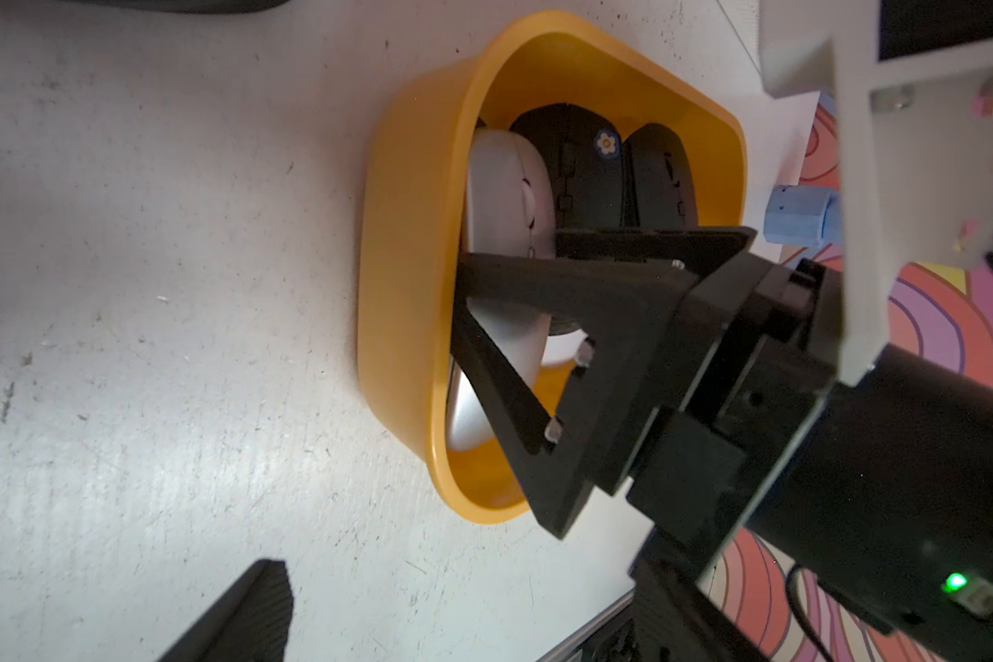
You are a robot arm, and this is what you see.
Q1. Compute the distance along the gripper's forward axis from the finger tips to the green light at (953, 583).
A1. Along where the gripper points, the separation between its tips and the green light at (953, 583) is 0.7 centimetres.

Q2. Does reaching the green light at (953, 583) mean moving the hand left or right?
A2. The green light at (953, 583) is positioned to the gripper's right.

